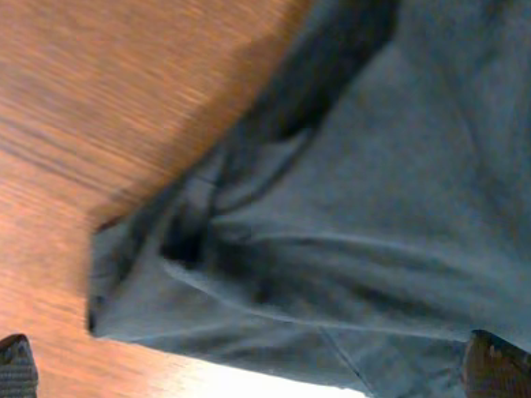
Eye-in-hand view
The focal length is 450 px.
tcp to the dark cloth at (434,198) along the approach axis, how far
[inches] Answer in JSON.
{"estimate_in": 4.4}

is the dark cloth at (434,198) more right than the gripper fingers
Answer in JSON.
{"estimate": true}

